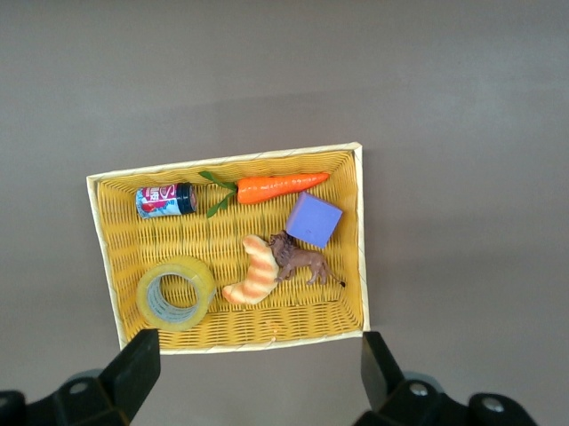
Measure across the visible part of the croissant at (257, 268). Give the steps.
True size ≈ 9.9 cm
Edges: (243, 303), (267, 245)
Size in the image = sqrt((267 - 243)^2 + (303 - 245)^2) = 63 px
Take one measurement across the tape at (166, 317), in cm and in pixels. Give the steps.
True size ≈ 11.6 cm
Edges: (137, 293), (214, 293)
Size in the image = 214 - 137 = 77 px
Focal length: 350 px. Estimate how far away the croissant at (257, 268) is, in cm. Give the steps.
Depth = focal length * true size / size in the image = 350 * 9.9 / 63 = 55.0 cm
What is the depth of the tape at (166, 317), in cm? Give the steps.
Depth = focal length * true size / size in the image = 350 * 11.6 / 77 = 52.7 cm
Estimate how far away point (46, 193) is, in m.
0.544
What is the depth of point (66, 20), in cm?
50.5
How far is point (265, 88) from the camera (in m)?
0.520
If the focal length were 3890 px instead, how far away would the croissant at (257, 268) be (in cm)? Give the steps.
Depth = focal length * true size / size in the image = 3890 * 9.9 / 63 = 611.3 cm
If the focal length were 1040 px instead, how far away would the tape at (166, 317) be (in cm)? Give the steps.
Depth = focal length * true size / size in the image = 1040 * 11.6 / 77 = 156.7 cm
